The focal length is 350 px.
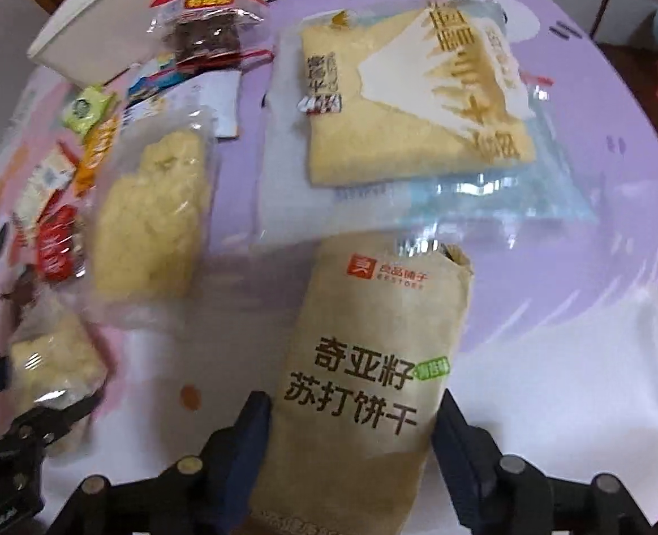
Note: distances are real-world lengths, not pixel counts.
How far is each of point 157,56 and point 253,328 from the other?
223mm

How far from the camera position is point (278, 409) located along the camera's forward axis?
0.317 ft

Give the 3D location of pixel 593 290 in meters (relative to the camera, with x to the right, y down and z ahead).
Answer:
(0.098, 0.005, 0.101)

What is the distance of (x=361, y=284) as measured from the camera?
0.10 m

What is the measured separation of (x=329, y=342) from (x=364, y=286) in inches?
0.76

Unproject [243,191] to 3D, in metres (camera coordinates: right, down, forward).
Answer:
(-0.037, -0.034, 0.145)

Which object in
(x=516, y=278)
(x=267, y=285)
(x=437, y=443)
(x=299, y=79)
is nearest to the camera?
(x=437, y=443)

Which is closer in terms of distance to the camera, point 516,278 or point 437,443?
point 437,443

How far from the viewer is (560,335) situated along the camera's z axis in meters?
0.10

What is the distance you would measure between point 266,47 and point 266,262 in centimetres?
13.5

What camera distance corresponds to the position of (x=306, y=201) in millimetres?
135

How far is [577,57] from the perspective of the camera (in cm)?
12.9

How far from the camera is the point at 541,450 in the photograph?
91 millimetres

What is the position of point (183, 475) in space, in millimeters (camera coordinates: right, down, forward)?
(-34, 46, 64)

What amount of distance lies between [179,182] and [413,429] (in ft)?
0.40

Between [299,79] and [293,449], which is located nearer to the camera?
[293,449]

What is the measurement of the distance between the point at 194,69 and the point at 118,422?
0.19 metres

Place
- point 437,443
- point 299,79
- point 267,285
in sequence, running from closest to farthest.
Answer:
point 437,443 < point 267,285 < point 299,79

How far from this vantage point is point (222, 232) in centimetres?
14.2

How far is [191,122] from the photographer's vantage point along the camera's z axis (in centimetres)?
14.5

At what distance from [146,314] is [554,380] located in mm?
170

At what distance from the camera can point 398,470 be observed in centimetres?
8.6

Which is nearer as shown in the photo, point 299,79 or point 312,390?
point 312,390
